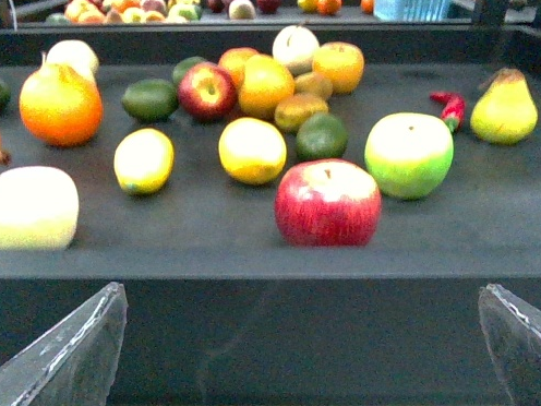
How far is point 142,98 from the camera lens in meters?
0.593

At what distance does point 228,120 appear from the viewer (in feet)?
2.017

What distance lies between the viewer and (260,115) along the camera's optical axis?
610mm

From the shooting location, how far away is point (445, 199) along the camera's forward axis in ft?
1.438

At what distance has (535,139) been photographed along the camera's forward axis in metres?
0.575

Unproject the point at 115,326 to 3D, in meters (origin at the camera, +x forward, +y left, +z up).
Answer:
(0.094, 0.034, -0.027)

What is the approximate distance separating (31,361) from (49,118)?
512mm

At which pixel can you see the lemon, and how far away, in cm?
(143, 160), 43.7 cm

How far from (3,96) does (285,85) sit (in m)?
0.422

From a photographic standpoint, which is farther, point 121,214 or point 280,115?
point 280,115

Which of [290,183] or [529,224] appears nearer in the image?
[290,183]

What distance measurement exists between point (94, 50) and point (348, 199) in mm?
720

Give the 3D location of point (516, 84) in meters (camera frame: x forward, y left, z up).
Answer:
(0.547, -0.309, 0.149)

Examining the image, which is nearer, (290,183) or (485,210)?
(290,183)

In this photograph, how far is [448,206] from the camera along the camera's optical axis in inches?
16.79

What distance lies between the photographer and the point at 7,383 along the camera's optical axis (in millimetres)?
67

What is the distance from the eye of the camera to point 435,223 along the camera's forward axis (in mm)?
401

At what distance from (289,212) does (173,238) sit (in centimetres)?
11.6
